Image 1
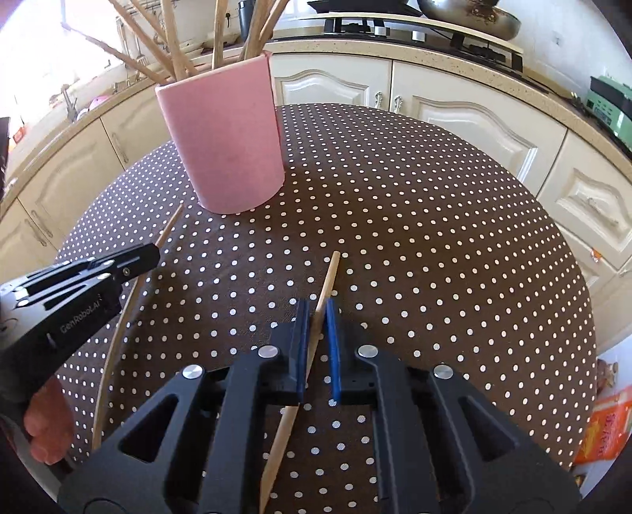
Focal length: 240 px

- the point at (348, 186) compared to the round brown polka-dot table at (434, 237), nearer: The round brown polka-dot table at (434, 237)
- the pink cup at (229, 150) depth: 142 mm
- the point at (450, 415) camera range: 45 mm
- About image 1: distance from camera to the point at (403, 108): 469 mm
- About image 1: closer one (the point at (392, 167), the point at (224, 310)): The point at (224, 310)
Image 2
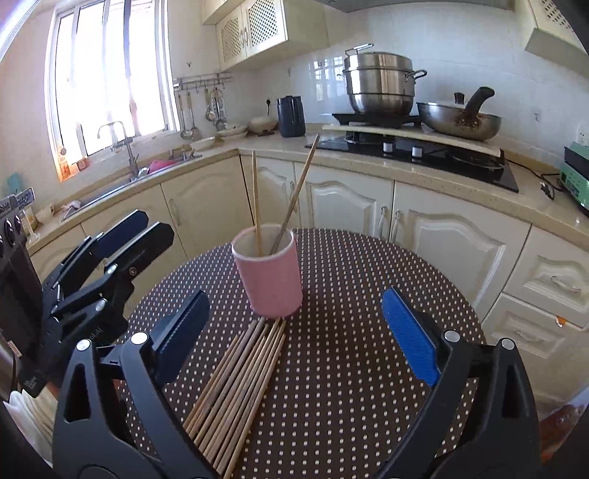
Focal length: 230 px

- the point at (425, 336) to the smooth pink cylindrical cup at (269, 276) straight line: 212 mm
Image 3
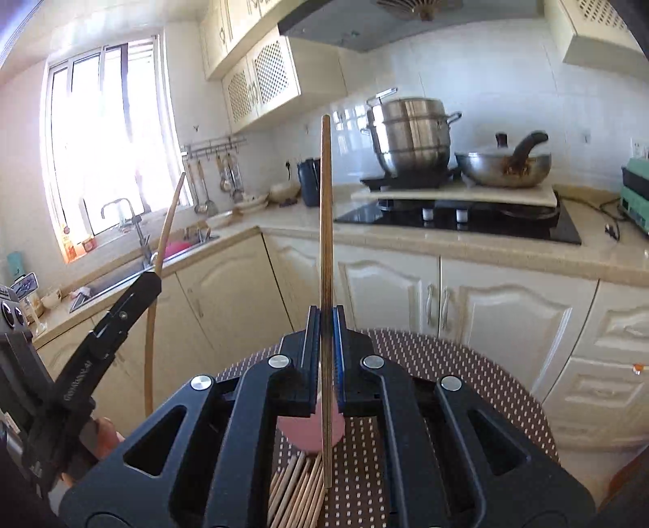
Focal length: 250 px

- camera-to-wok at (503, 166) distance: 475 mm
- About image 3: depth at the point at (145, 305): 127 mm
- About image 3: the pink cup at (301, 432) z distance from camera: 230 mm
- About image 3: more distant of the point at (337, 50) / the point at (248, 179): The point at (248, 179)
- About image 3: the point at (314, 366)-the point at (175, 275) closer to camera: The point at (314, 366)
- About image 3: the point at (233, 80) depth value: 1263 mm
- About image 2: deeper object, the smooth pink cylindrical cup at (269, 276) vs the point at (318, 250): The point at (318, 250)
